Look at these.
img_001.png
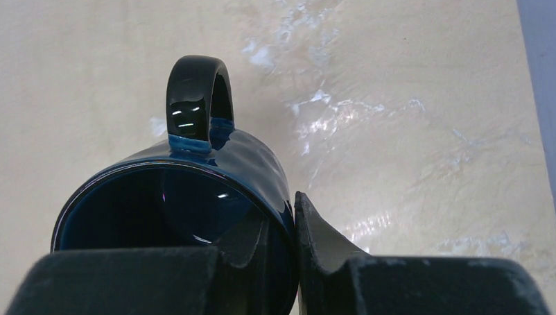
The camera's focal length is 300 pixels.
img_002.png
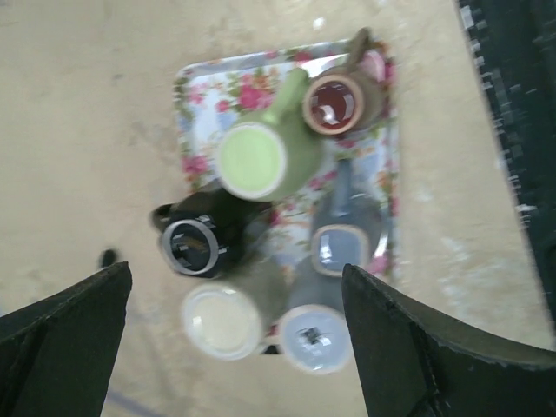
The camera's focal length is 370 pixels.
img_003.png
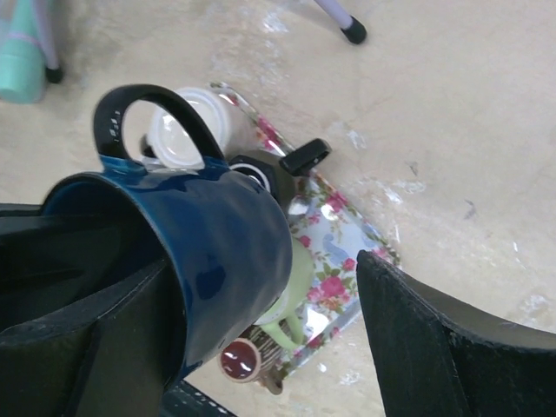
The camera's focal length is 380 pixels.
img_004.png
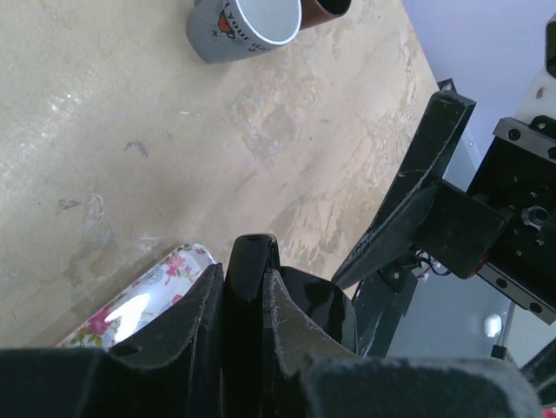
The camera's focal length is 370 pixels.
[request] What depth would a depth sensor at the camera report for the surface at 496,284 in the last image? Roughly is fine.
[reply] 9 inches
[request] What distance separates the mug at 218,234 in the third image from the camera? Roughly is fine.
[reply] 5 inches
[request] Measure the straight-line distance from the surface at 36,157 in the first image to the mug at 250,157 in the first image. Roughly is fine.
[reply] 10 inches
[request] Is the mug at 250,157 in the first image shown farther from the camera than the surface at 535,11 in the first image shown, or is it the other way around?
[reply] the surface at 535,11 in the first image shown
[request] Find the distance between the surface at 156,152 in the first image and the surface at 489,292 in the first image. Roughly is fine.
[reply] 4 inches
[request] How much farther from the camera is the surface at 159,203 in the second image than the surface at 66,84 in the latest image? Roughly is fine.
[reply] 7 inches
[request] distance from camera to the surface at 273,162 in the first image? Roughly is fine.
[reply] 6 inches
